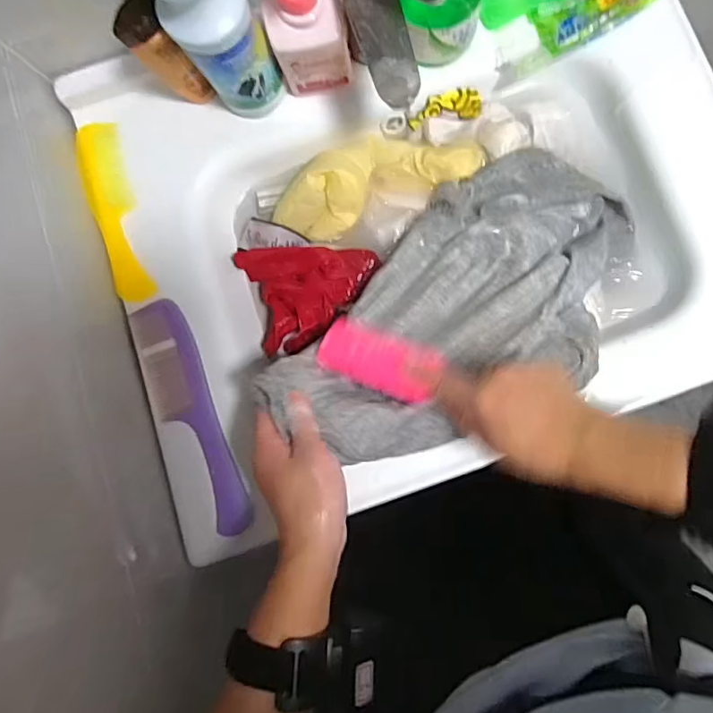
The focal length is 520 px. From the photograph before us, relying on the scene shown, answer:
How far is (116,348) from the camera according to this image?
474 millimetres

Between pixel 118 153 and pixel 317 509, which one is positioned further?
pixel 118 153

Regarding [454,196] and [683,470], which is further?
[454,196]

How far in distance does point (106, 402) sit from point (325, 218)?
0.825ft

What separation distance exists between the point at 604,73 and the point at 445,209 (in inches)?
8.27

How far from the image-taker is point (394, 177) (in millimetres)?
514

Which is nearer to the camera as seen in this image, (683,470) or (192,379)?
(683,470)

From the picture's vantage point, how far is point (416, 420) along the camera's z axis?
42.3cm

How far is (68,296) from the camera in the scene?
1.422 feet

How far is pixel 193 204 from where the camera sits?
0.506 m

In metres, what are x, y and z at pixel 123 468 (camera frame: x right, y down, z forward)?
(-0.182, 0.084, 0.451)

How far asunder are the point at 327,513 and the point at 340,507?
0.011m

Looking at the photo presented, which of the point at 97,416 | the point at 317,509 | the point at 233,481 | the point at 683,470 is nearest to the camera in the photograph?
the point at 683,470

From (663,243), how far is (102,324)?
0.514 metres

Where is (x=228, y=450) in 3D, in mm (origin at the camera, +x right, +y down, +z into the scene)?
(-110, 78, 490)

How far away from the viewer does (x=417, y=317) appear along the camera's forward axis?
46.3cm

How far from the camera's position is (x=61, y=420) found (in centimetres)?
41.0

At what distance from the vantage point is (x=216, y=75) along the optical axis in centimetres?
42.5

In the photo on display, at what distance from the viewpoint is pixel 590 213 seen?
47.8 centimetres

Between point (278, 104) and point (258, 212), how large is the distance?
0.365 ft

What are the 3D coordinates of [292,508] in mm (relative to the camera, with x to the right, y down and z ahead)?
(-40, 98, 371)

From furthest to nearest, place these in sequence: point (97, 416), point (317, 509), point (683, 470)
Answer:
point (97, 416) → point (317, 509) → point (683, 470)

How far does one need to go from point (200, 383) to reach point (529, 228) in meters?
0.334
